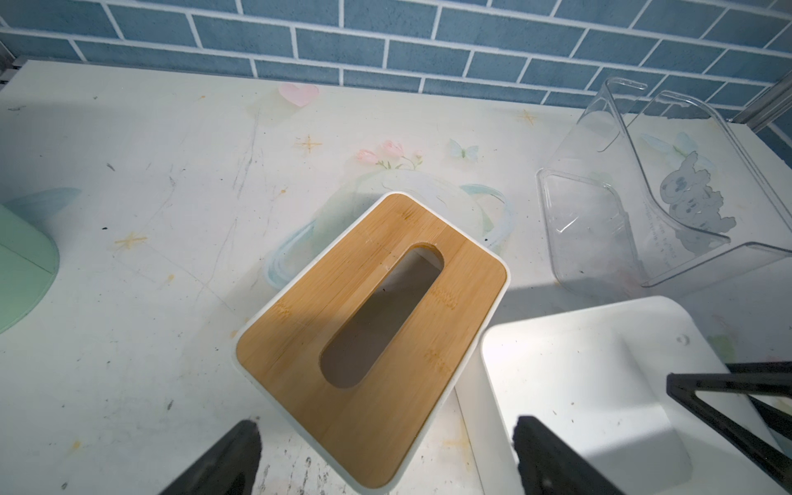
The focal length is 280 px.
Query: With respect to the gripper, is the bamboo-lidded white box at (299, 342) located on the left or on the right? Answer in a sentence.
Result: I'm going with left.
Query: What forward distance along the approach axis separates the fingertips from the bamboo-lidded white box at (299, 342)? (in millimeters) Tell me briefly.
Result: Something like 68 millimetres.
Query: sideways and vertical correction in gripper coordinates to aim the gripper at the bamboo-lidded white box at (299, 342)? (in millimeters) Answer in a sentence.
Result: It's 53 millimetres to the left and 26 millimetres down in the gripper's frame.
